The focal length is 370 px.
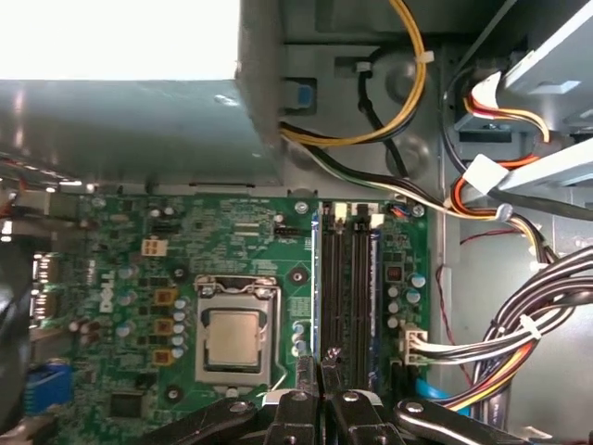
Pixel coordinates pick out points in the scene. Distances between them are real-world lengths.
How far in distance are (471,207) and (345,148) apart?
0.284 ft

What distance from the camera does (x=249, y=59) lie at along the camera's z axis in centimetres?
11.0

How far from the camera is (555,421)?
0.235 m

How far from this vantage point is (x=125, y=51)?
9.5 centimetres

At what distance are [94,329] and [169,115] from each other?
172mm

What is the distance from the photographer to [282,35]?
0.223m

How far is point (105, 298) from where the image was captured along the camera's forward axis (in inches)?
9.21

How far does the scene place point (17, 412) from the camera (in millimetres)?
173

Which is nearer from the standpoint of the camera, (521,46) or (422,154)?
(521,46)

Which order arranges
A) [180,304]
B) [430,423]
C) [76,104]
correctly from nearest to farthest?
1. [430,423]
2. [76,104]
3. [180,304]

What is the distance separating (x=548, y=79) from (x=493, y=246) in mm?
110

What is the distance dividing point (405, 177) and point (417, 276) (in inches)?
2.55

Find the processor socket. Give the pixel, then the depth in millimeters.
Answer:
(233, 336), 223 millimeters

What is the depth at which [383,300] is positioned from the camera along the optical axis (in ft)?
0.724

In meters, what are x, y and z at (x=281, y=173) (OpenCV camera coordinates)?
(-0.009, -0.033, 0.225)

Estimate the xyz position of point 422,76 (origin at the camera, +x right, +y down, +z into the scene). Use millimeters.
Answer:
(61, -72, 175)

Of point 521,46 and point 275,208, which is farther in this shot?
point 275,208

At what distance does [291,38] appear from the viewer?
9.77 inches
